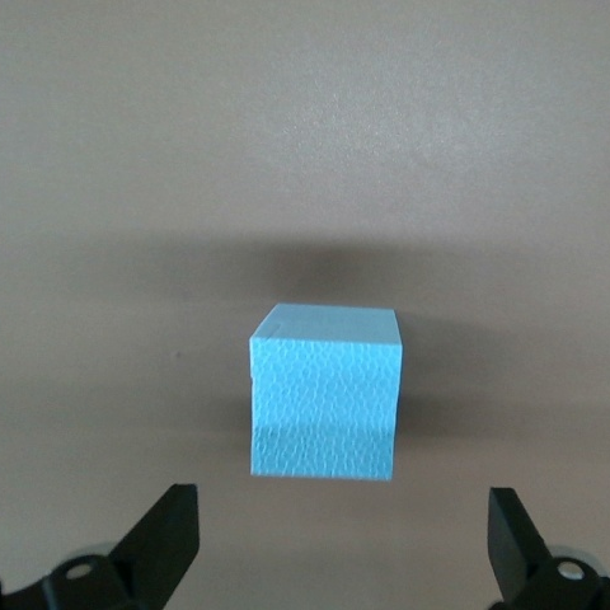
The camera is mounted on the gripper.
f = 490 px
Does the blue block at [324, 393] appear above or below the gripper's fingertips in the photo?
The blue block at [324, 393] appears above the gripper's fingertips in the photo.

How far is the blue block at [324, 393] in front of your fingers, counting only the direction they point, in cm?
Roughly 4.4 cm ahead of the tips.

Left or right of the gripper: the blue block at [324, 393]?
Easy: left.

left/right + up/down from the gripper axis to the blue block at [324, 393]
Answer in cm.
It's 1.1 cm left and 2.4 cm up.

